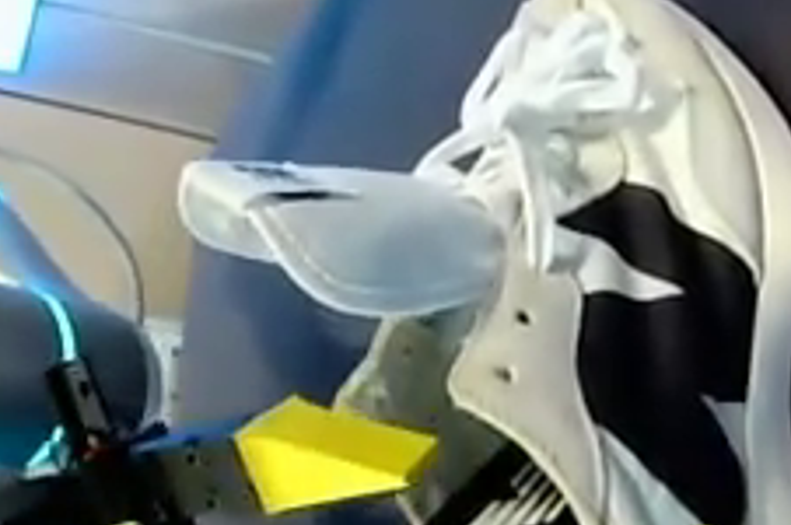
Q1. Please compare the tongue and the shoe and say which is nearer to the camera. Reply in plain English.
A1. From the camera's viewpoint, the closer of the tongue and the shoe is the tongue.

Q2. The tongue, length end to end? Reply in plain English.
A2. Based on the photo, the length of the tongue is estimated at 0.08 m.

